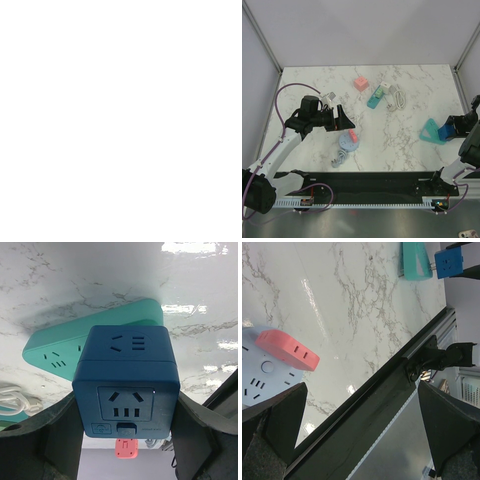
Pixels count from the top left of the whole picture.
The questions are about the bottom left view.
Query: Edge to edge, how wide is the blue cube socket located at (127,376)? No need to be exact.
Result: 6cm
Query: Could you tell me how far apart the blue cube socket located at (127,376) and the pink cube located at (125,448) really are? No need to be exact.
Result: 49cm
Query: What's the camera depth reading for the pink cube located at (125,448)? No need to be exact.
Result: 54cm
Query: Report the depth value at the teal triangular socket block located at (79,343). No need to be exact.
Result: 18cm
